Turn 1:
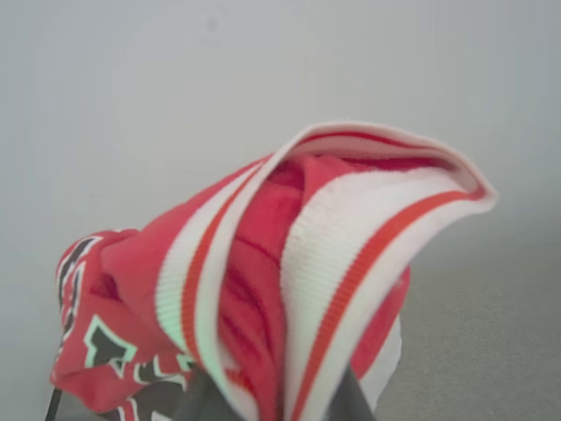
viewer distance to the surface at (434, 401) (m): 0.408
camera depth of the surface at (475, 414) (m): 0.393
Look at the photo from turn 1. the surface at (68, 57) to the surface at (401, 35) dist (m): 0.396
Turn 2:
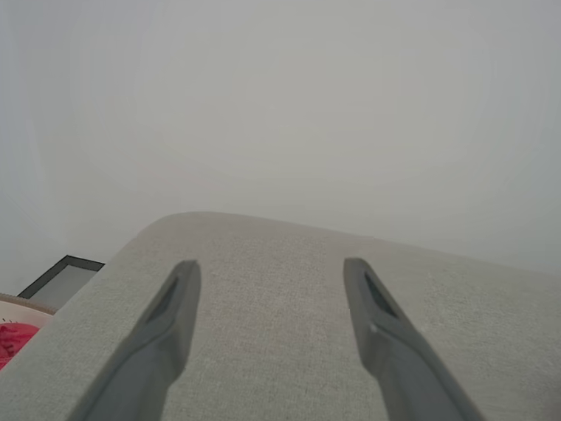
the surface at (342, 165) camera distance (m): 0.629
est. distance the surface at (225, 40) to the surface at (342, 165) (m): 0.278
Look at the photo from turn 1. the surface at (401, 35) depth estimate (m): 0.423
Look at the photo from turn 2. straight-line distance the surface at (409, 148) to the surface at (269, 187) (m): 0.253
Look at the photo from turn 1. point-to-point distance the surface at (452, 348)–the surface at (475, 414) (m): 0.079
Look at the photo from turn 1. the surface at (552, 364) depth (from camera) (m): 0.425
